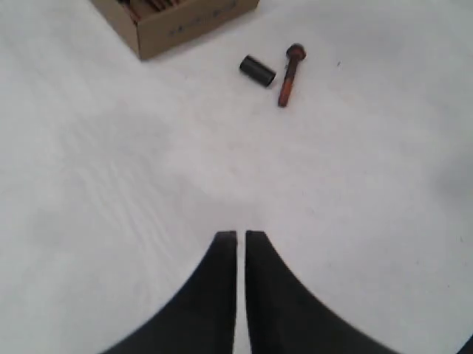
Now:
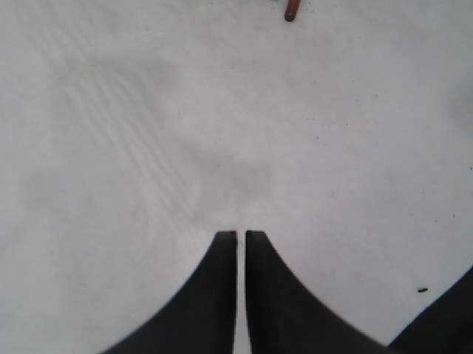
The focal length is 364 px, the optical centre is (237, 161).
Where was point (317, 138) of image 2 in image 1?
hidden
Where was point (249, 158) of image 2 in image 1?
hidden
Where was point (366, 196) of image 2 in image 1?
hidden
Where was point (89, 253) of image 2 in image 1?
out of view
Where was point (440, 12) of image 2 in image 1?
[379, 149]
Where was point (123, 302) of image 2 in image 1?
out of view
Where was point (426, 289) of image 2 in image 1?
out of view
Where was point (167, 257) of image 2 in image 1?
out of view
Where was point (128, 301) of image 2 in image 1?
out of view
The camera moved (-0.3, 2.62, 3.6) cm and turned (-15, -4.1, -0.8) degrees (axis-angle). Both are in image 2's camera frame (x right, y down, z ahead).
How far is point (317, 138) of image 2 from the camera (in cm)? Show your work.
In image 1: hidden, so can't triangulate
Estimated depth ≈ 30.4 cm
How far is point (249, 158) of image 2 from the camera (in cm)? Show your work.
In image 1: hidden, so can't triangulate
Estimated depth ≈ 28.8 cm
